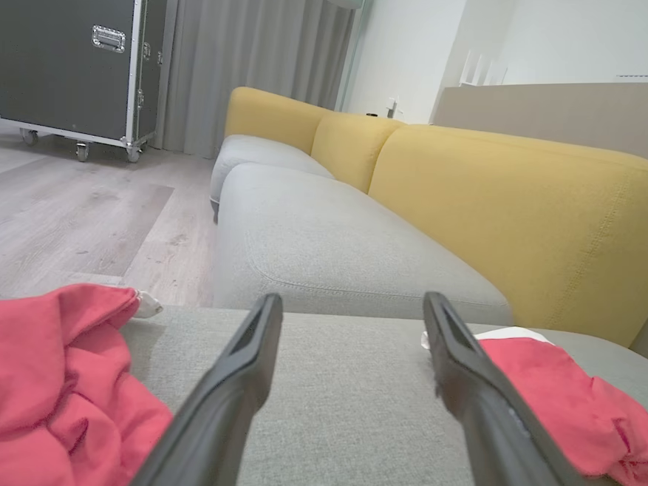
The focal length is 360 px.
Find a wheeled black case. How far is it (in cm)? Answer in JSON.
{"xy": [75, 44], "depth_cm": 178.9}
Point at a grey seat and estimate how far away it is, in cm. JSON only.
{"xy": [315, 245], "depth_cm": 64.9}
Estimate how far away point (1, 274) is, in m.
0.901
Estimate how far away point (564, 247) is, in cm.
71.0
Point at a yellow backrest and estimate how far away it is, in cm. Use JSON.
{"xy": [565, 217], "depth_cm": 71.4}
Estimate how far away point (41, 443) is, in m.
0.154
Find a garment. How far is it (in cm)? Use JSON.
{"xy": [13, 397], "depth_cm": 16.3}
